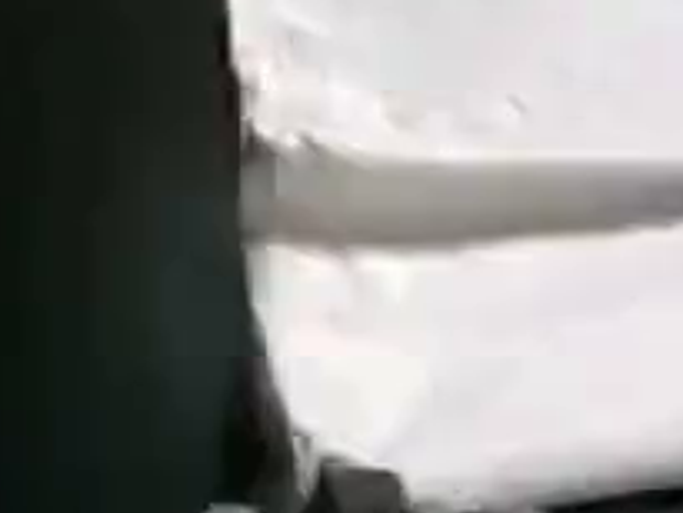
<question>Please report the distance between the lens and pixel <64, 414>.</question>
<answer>~270mm</answer>
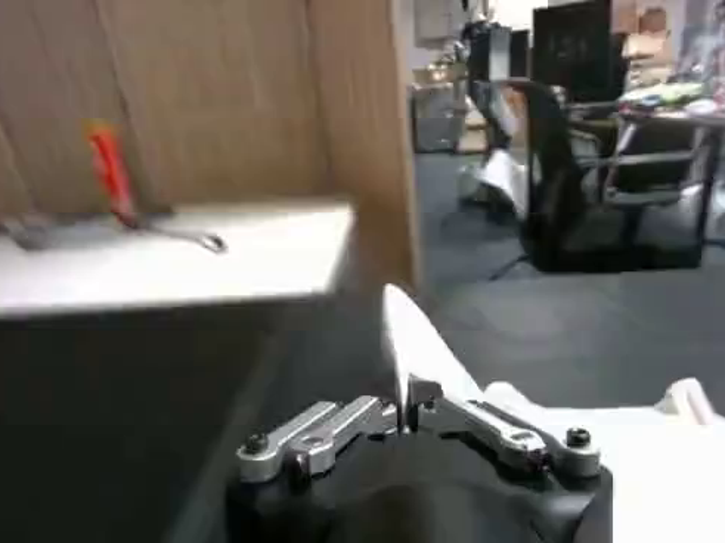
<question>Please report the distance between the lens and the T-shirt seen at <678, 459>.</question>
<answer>~284mm</answer>
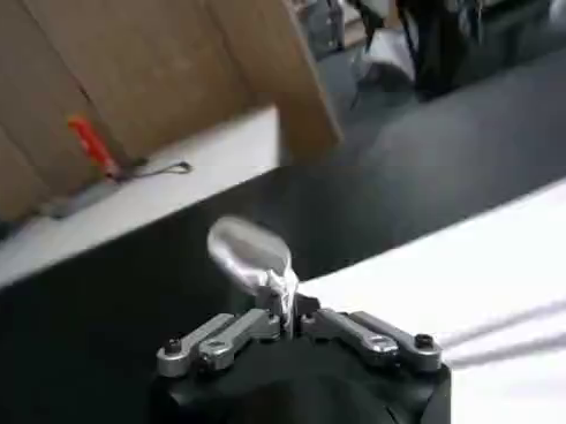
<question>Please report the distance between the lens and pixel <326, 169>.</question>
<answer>~536mm</answer>
